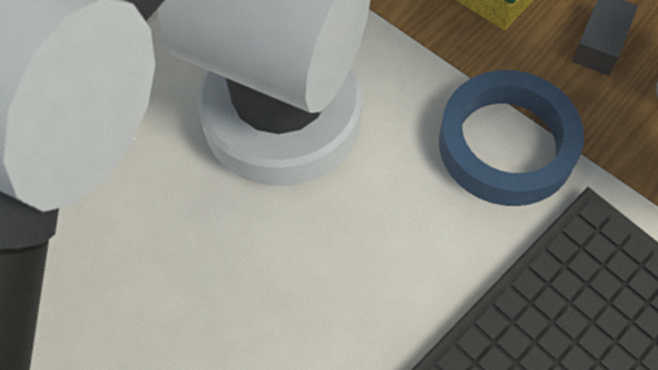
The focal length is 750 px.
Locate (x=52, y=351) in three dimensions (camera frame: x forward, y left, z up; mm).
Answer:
(502, 180, -109)

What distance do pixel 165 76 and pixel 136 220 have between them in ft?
0.412

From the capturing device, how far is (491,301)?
49.4 cm

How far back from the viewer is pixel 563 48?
0.608 meters

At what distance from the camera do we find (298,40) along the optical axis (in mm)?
427

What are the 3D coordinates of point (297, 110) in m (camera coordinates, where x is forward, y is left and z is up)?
(0.515, 0.021, 0.050)

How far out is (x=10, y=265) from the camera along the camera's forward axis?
1.047 ft

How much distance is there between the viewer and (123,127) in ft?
1.133

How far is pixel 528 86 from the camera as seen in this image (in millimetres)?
562

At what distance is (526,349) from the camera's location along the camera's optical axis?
18.83 inches

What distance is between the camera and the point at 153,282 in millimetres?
522

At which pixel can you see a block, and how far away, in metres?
[605, 33], 0.584 metres
